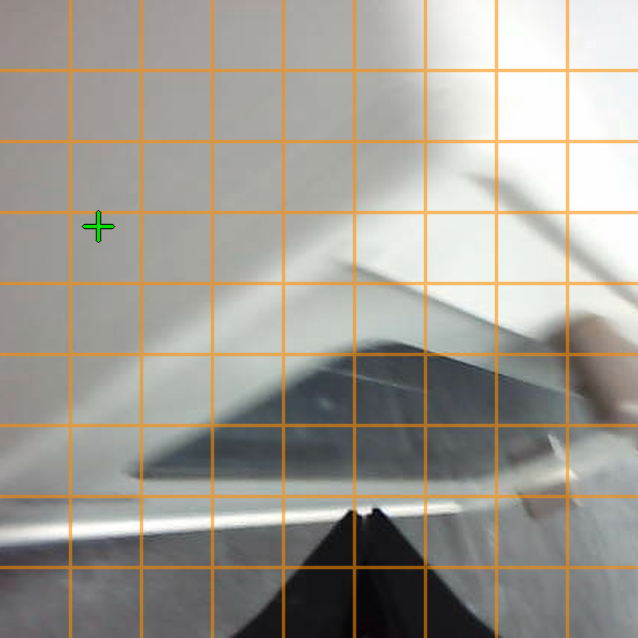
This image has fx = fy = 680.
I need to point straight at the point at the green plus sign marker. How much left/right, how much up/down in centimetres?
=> left: 5 centimetres, then up: 5 centimetres
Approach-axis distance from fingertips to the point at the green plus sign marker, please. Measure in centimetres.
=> 3 centimetres
